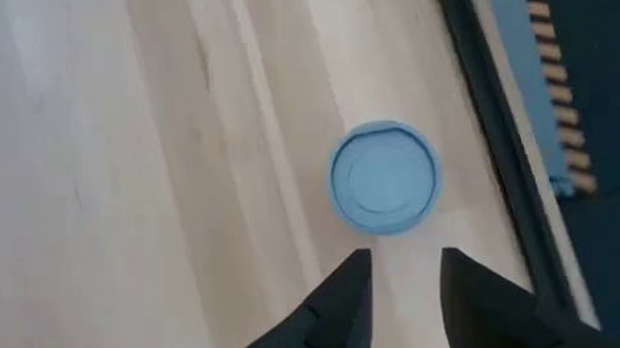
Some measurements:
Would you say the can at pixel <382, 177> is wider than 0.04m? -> yep
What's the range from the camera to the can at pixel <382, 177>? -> 0.231m
